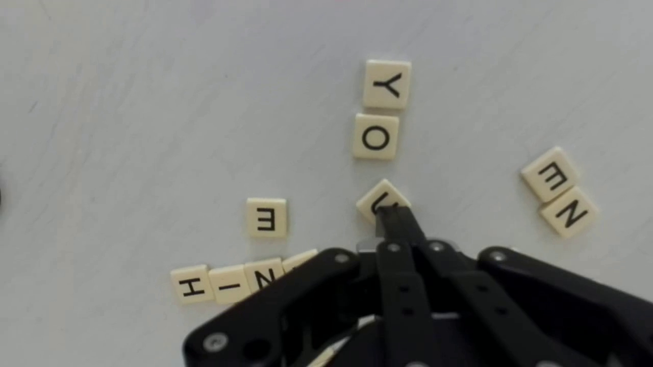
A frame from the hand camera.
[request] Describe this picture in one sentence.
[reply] A black robotic gripper reaches over a pale surface where cream letter tiles with black letters are scattered, some of them lined up in rows.
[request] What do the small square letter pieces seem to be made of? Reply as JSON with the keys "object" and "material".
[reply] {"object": "letter tiles", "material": "plastic"}
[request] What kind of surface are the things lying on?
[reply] They are on a smooth, light grey surface with faint marks on it.
[request] Please compute the straight-line distance between the desk seen at x=153, y=127 and the surface at x=618, y=78. Roughly is fine. Write numbers in words.
[reply] twenty centimetres
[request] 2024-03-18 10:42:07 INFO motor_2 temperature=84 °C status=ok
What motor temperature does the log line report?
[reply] 84 °C
[request] How far are the surface at x=40, y=174 and the surface at x=230, y=178 from each other? Roughly is fine. Write numbers in words.
[reply] nine centimetres
